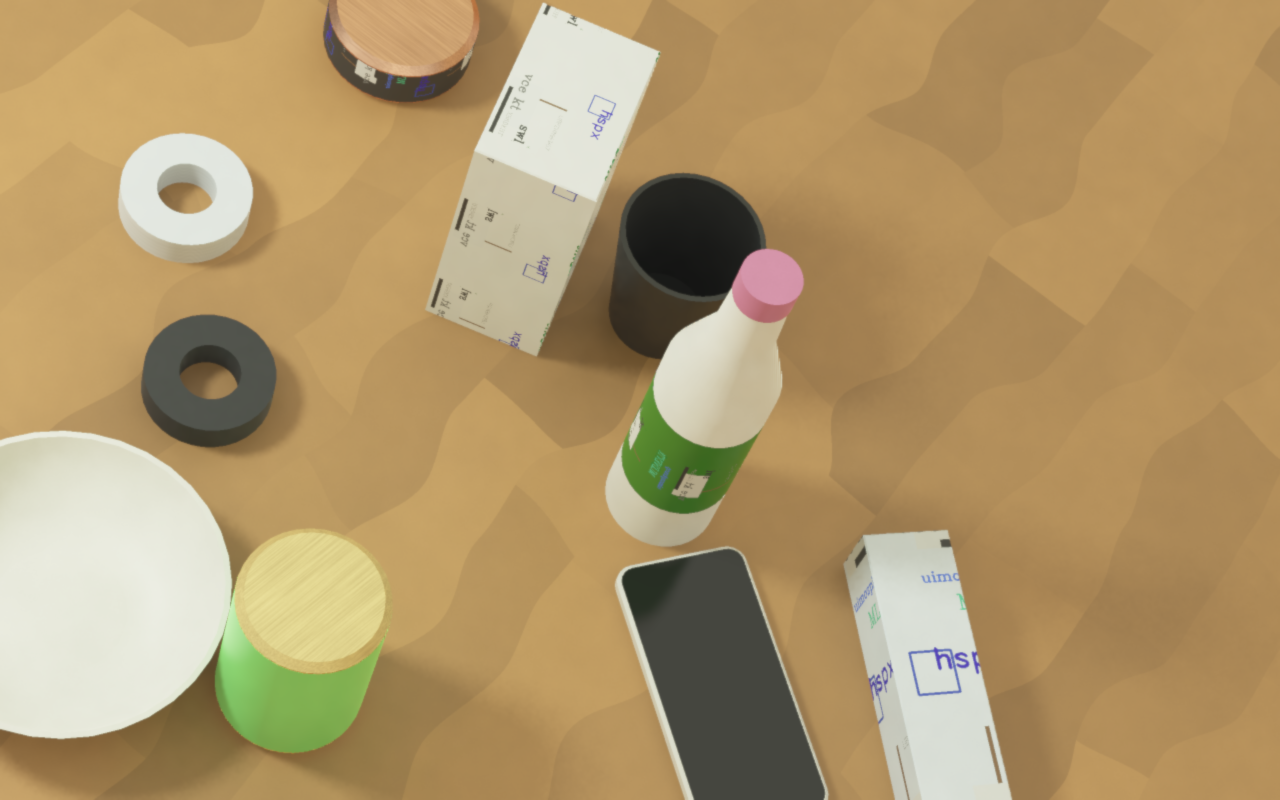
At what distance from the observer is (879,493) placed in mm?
1534

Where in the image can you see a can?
[302,639]

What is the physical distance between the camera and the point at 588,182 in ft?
4.58

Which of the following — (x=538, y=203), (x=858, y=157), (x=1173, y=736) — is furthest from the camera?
(x=858, y=157)

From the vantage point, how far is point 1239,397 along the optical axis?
161.8 cm

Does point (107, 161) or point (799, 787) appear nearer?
point (799, 787)

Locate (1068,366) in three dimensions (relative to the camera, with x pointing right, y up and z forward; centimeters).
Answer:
(24.4, 1.9, 160.2)

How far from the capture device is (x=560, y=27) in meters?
1.44

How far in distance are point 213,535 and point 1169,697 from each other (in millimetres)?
519

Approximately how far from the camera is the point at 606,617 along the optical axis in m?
1.46

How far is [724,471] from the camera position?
4.660 ft

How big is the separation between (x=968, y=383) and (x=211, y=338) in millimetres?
424

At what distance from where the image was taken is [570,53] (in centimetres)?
142.9

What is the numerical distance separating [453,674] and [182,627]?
139 millimetres

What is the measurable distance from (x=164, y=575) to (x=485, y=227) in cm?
23.9

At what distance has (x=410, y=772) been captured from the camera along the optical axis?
1.40m

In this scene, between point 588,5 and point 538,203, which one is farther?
point 588,5

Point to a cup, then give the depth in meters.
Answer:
[679, 253], 1.551 meters

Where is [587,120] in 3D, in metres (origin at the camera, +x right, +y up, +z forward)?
(-0.026, 0.140, 1.412)
